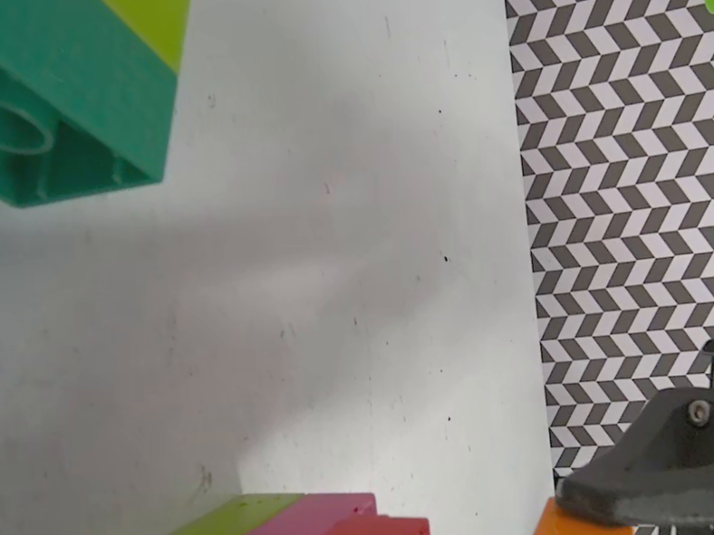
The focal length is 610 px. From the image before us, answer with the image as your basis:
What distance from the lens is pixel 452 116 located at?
1.287ft

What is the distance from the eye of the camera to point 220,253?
170mm

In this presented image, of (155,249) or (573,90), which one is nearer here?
(155,249)

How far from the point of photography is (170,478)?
14.2 cm

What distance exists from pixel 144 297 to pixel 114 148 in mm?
50

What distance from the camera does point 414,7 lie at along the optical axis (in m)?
0.344

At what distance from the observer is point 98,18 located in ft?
0.327

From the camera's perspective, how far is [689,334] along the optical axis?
60.4 cm

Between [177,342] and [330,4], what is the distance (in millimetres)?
152

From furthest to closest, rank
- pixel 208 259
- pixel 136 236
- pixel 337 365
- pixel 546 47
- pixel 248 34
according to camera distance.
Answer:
pixel 546 47, pixel 337 365, pixel 248 34, pixel 208 259, pixel 136 236

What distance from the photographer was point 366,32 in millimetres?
279

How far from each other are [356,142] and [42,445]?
17.2cm

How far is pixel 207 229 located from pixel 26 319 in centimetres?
5.6

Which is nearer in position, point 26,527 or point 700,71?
point 26,527

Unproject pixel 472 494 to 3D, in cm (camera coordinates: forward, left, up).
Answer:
(35.2, -7.2, -13.1)

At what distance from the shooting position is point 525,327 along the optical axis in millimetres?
549

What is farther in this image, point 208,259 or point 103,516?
point 208,259

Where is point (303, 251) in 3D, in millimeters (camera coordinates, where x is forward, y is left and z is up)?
(209, 16, 3)

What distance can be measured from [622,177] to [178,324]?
57.2 cm

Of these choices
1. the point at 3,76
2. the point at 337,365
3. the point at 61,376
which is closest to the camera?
the point at 3,76

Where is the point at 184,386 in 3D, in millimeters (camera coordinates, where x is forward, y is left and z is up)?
(149, 39, -28)

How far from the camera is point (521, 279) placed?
1.787 feet
